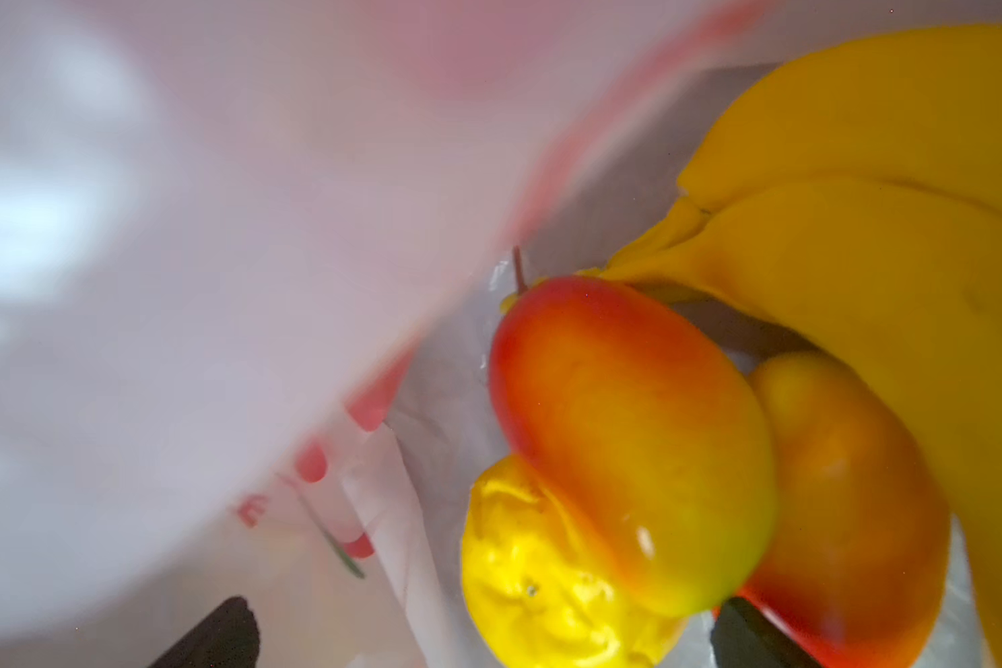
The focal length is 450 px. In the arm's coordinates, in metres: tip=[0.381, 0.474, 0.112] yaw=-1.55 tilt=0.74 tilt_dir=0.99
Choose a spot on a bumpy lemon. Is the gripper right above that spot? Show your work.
Bumpy lemon: at (575, 639)
Spot straight below the gripper: (554, 574)
Error right in the image ≈ 0.005 m
Error up in the image ≈ -0.015 m
Image right, in the arm's axes = (cos(yaw), sin(yaw)) = (cos(-1.55), sin(-1.55)) = (0.021, -1.000)
Image up, in the arm's axes = (-sin(yaw), cos(yaw)) = (1.000, 0.021)
Move = error right · image right + error up · image up = 0.005 · (0.021, -1.000) + (-0.015) · (1.000, 0.021) = (-0.015, -0.005) m
New position = tip + move = (0.381, 0.474) + (-0.015, -0.005) = (0.366, 0.469) m
Distance to move = √((-0.015)² + (-0.005)²) = 0.016 m
Lined up (within 0.02 m)? 0.016 < 0.02, so yes
